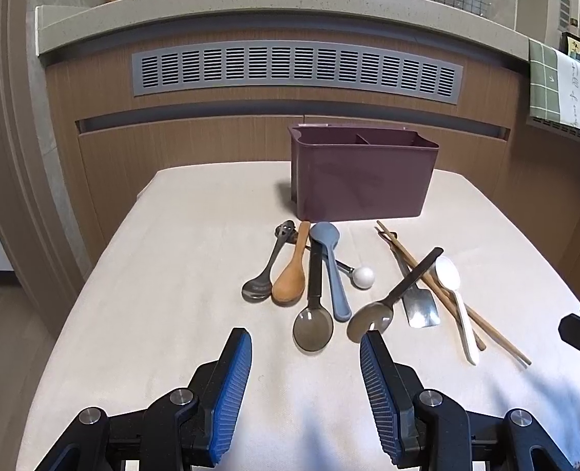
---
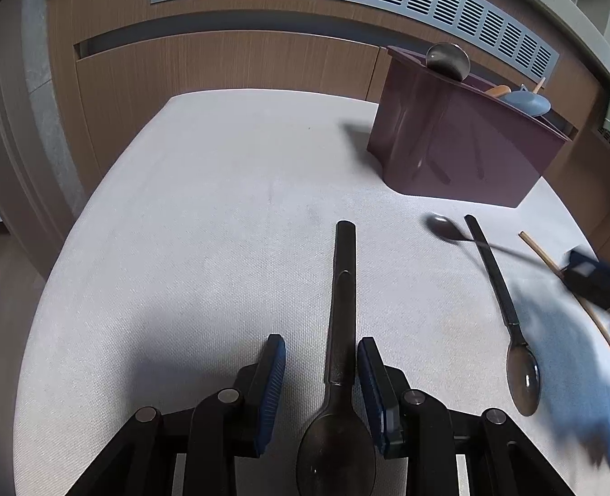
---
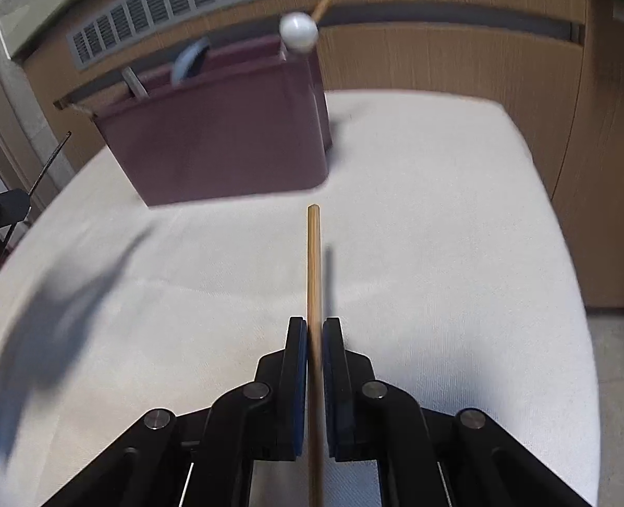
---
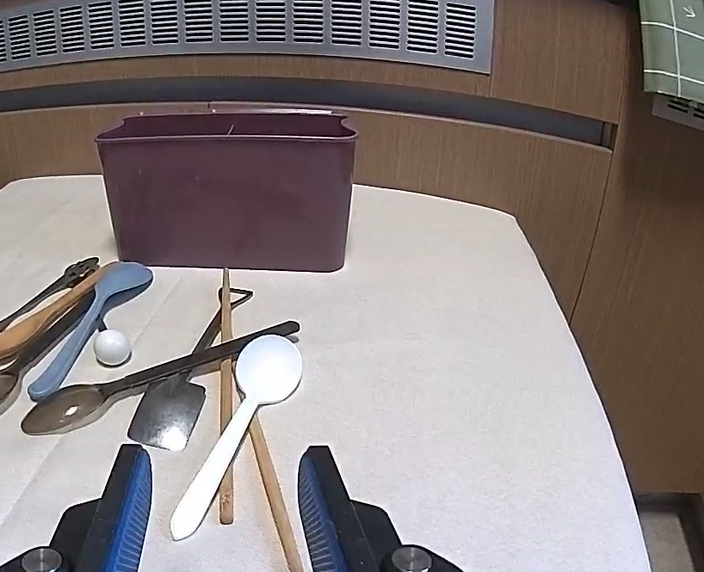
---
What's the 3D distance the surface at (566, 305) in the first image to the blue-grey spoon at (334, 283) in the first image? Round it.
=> 29cm
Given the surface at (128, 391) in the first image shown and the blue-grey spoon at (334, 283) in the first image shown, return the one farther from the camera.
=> It would be the blue-grey spoon at (334, 283) in the first image shown.
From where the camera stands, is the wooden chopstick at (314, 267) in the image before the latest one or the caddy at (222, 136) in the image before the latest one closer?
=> The wooden chopstick, it seems.
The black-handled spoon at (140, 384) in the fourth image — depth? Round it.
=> Close to 26cm.
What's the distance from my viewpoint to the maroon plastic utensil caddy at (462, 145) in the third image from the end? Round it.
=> Somewhere near 18cm.
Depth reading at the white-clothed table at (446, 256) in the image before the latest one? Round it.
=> About 17cm from the camera.
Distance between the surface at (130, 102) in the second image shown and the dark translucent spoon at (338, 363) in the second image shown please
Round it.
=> Just about 43cm.
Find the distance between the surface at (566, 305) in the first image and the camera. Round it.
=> 27cm, roughly.
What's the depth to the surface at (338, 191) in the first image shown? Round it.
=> Roughly 37cm.
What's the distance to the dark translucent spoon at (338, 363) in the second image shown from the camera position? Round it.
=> 12cm or so.
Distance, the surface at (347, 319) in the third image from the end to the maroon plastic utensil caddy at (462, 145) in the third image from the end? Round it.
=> 16cm
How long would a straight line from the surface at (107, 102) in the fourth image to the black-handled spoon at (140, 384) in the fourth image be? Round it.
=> Roughly 41cm in a straight line.
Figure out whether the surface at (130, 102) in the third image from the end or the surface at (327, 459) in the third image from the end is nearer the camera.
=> Going with the surface at (327, 459) in the third image from the end.
